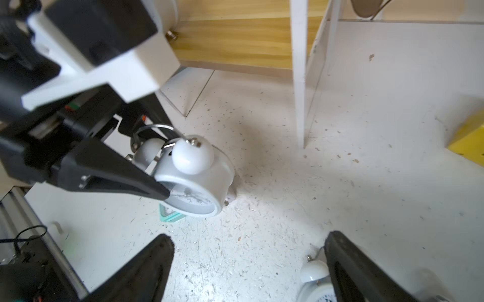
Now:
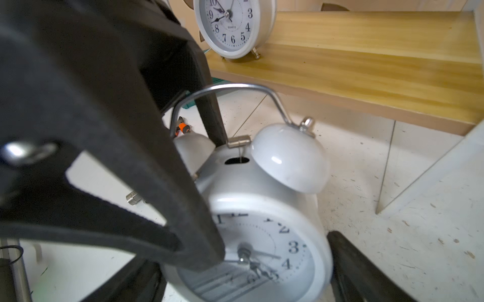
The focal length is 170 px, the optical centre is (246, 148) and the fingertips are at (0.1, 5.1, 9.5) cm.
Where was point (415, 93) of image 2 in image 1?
[270, 51]
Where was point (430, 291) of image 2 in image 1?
[325, 190]
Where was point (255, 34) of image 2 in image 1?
[159, 21]
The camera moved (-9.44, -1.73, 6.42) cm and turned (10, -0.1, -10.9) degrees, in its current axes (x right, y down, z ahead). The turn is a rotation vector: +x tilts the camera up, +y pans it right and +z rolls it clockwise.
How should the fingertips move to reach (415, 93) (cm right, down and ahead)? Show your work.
Match in image 1: (270, 51)
Lens distortion: small
Without the rotation = (270, 51) rotated by (-10, 0.1, 10.9) degrees = (282, 93)
Disparity in x = 282 - 415 = -133 px
Pixels from centre = 282 - 246 = 36 px
Depth = (focal length * move right - pixels from centre * move ahead) / disparity = (170 * (-9.44) - 36 * 6.42) / (-133) = (-1604.8 - 231.12) / (-133) = -1835.92 / (-133) = 13.8 cm
Right of the camera ≈ 13.8 cm
Down from the camera ≈ -4.2 cm
From the fingertips = (right, down, depth) - fingertips = (13.8, -4.2, 13.8) - (0.1, 5.1, 9.5) = (13.7, -9.3, 4.3) cm
Between the fingers? no
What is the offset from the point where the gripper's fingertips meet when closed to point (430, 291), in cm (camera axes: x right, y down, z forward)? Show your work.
Match in image 1: (325, 190)
Lens distortion: small
Without the rotation = (325, 190) rotated by (-10, 0.1, 10.9) degrees = (318, 239)
Disparity in x = 318 - 430 = -112 px
Pixels from centre = 318 - 246 = 72 px
Depth = (focal length * move right - pixels from centre * move ahead) / disparity = (170 * (-9.44) - 72 * 6.42) / (-112) = (-1604.8 - 462.24) / (-112) = -2067.04 / (-112) = 18.5 cm
Right of the camera ≈ 20.2 cm
Down from the camera ≈ 14.8 cm
From the fingertips = (right, down, depth) - fingertips = (20.2, 14.8, 18.5) - (0.1, 5.1, 9.5) = (20.1, 9.7, 9.0) cm
Between the fingers? no
